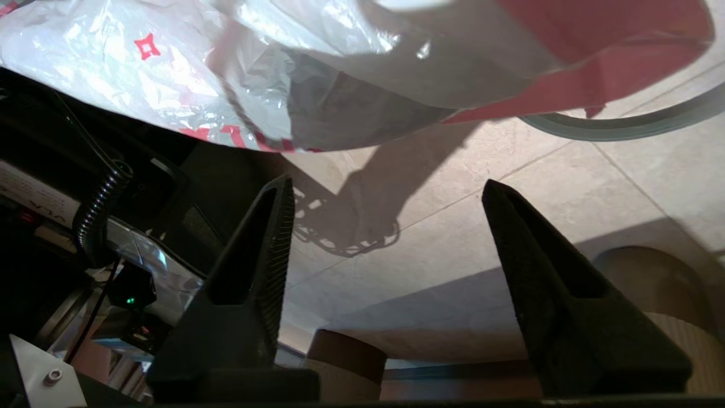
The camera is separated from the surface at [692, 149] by 386 millimetres.
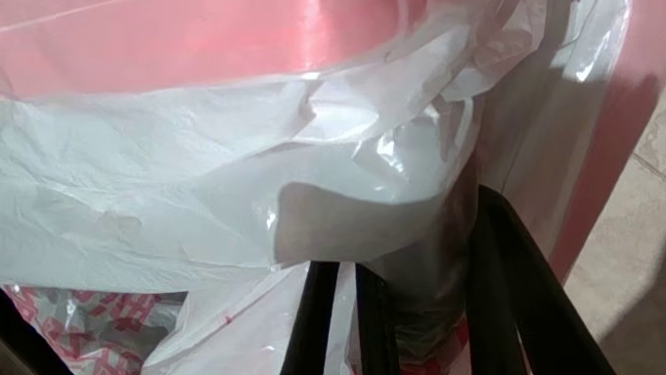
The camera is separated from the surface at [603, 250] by 418 millimetres.
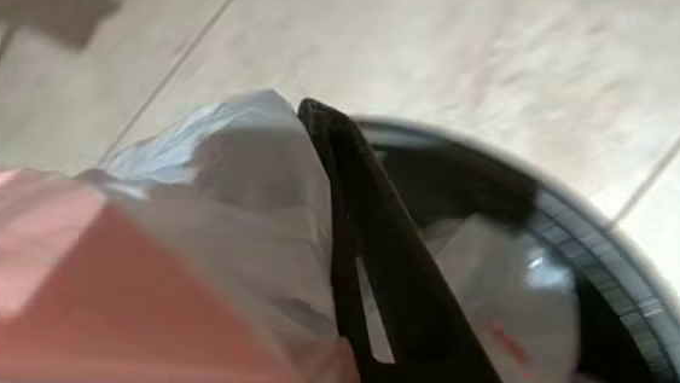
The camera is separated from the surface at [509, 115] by 544 millimetres.
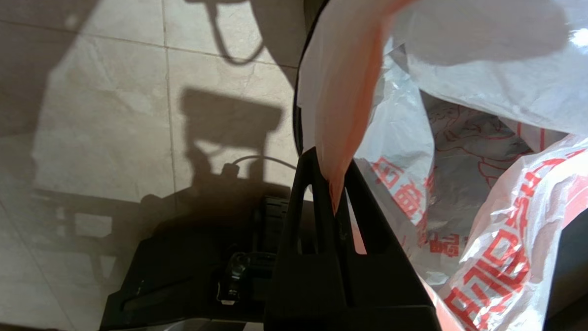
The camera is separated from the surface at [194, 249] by 492 millimetres.
